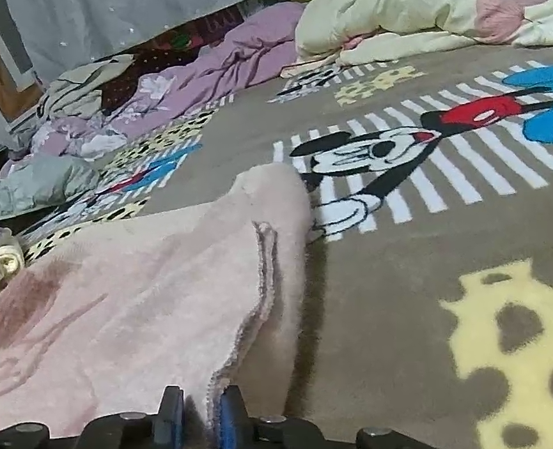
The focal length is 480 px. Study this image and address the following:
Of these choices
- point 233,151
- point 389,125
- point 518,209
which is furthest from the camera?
point 233,151

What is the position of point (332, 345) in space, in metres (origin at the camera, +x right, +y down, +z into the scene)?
(0.026, 0.054, 0.212)

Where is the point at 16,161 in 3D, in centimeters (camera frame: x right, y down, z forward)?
(-86.3, -23.4, 143.0)

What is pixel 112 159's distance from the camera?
1.132 metres

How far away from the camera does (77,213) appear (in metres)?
0.737

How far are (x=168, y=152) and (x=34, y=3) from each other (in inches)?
47.67

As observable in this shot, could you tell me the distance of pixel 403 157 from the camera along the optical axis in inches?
14.96

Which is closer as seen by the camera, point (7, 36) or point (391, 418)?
point (391, 418)

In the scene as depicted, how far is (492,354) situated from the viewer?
167 millimetres

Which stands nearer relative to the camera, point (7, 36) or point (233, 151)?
point (233, 151)

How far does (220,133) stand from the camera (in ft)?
2.656

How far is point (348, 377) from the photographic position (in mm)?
189

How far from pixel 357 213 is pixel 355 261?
2.43 inches

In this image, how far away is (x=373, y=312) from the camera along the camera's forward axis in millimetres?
222

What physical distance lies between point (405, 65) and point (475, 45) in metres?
0.119

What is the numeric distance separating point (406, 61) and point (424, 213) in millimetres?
522

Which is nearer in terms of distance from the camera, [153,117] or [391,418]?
[391,418]

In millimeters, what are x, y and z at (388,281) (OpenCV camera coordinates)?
(58, 28, 240)

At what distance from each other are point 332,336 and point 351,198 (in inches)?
5.98

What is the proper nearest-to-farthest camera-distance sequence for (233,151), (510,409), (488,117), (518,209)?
(510,409) → (518,209) → (488,117) → (233,151)

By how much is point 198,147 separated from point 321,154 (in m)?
0.373

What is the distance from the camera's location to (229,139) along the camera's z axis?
0.705 metres

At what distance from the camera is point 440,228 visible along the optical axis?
10.43 inches
